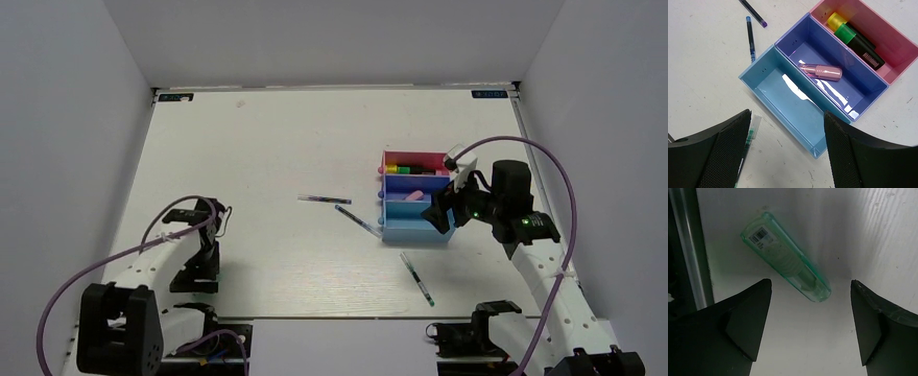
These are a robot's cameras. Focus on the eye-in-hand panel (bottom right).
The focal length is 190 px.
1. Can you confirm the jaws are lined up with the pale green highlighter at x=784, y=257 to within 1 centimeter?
Nope.
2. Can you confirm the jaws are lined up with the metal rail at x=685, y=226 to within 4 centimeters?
Nope.
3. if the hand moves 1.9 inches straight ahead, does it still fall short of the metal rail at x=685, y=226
Nope.
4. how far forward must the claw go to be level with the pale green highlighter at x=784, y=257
0.8 centimeters.
